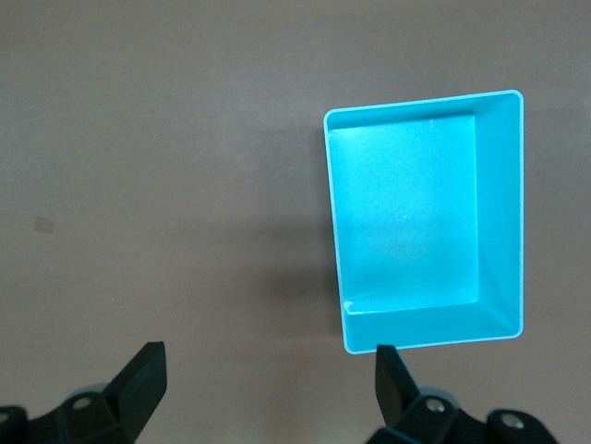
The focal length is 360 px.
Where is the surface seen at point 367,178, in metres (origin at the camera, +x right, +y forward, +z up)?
(0.104, 0.539, 0.068)

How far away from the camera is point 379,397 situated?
0.139 meters

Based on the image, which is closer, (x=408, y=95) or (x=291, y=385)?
(x=408, y=95)

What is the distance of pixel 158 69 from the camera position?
516 millimetres

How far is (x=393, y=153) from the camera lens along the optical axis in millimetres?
533

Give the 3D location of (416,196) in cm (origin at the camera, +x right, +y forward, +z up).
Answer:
(18.0, 54.3, 4.1)

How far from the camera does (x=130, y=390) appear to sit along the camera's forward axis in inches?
4.65

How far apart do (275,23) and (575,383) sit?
74.6 centimetres

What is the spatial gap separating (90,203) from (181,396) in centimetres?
35.3

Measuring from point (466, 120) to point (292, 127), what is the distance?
257 mm

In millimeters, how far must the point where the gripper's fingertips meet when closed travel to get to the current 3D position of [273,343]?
445

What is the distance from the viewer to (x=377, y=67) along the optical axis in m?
0.513

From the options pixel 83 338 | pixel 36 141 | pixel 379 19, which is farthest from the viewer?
pixel 83 338

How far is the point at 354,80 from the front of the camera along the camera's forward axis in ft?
1.694

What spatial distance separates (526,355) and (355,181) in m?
0.407

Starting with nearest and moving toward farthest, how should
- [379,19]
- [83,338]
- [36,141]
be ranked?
[379,19]
[36,141]
[83,338]

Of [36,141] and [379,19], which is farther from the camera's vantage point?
[36,141]

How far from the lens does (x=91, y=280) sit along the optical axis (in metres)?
0.571

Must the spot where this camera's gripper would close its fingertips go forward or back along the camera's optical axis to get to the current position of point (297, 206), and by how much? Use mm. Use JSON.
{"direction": "forward", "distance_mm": 384}

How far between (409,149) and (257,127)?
0.229 metres

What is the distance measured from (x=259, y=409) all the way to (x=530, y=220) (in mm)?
537

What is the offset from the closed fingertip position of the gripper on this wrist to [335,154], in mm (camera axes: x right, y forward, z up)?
(67, 370, 163)

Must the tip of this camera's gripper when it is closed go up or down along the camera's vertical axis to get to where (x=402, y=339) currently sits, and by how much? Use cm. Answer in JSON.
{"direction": "down", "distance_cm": 10.2}

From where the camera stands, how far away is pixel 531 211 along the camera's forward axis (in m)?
0.545

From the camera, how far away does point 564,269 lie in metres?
0.560

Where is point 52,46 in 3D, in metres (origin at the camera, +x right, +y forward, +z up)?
(-0.355, 0.512, 0.255)

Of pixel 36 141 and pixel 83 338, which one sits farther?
pixel 83 338
